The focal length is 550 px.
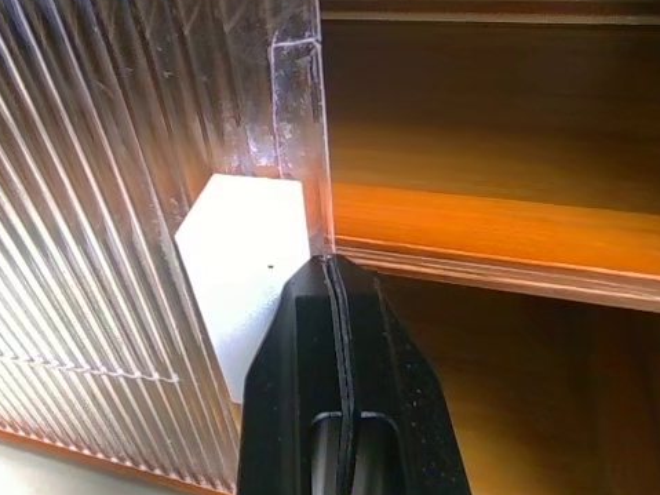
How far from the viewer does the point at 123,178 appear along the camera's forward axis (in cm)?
11.9

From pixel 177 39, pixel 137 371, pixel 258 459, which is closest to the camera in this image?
pixel 258 459

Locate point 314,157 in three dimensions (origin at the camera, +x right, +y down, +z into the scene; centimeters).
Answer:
(-0.3, -1.7, 10.1)

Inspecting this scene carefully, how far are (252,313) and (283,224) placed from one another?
0.019 meters

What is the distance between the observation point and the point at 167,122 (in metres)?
0.106

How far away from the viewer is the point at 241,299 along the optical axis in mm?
107

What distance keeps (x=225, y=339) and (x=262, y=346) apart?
0.122ft

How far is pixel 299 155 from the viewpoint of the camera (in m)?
0.101

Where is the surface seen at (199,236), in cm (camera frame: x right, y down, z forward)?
(-2.5, -0.2, 10.2)

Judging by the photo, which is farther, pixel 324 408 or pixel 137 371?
pixel 137 371

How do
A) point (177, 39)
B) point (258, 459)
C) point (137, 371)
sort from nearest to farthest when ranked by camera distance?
point (258, 459), point (177, 39), point (137, 371)

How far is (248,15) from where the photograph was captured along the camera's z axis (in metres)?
0.090

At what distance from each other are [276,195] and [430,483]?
0.188 ft

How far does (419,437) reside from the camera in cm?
6.9

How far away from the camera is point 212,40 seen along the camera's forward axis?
0.094 meters

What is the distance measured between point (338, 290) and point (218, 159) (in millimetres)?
36

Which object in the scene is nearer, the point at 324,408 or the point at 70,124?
the point at 324,408

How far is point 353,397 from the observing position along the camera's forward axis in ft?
0.240

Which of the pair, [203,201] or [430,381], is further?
[203,201]

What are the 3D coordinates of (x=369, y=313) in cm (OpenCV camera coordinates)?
(0.6, 1.1, 8.8)

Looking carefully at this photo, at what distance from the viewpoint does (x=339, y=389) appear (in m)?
0.074
